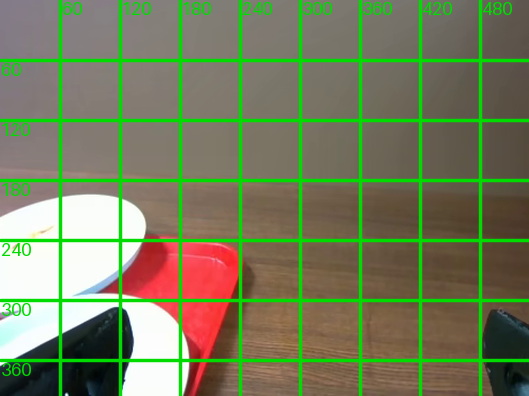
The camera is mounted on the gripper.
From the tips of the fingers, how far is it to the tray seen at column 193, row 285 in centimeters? About 31.1 centimeters
